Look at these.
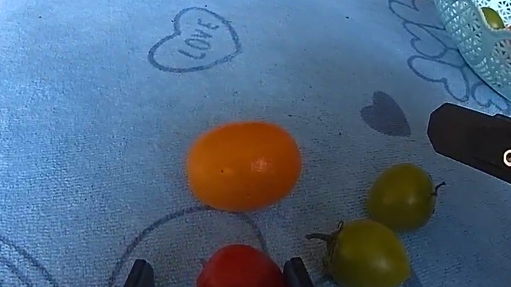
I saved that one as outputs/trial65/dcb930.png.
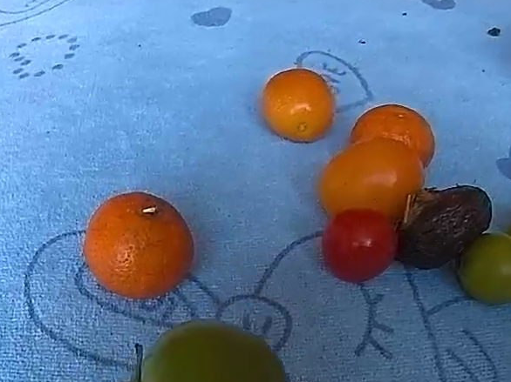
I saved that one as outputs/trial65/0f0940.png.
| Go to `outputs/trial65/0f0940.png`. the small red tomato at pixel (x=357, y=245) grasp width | 29 mm |
